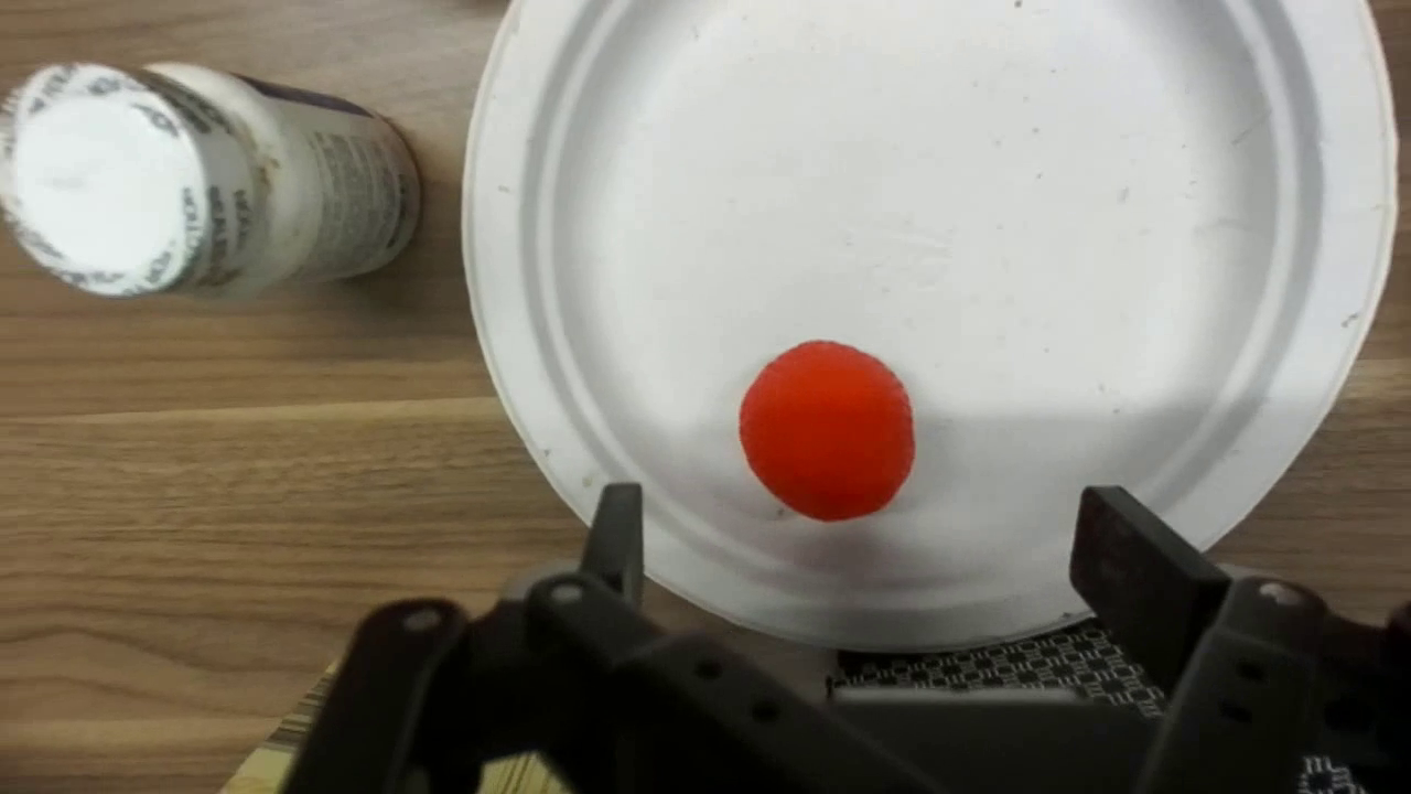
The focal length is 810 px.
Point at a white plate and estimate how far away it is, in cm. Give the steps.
Location: (1041, 194)
Edges: (477, 324), (1368, 324)
Span in pixels = 1368 − 477 = 891 px
Physical span ≈ 21.8 cm
Depth = focal length × physical span / span in pixels = 810 × 21.8 / 891 = 19.8 cm
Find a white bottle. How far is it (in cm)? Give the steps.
Location: (213, 183)
Edges: (209, 70), (209, 296)
Span in pixels = 296 − 70 = 226 px
Physical span ≈ 4.3 cm
Depth = focal length × physical span / span in pixels = 810 × 4.3 / 226 = 15.4 cm
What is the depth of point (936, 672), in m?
0.219
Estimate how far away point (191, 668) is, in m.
0.263
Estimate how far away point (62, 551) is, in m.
0.255
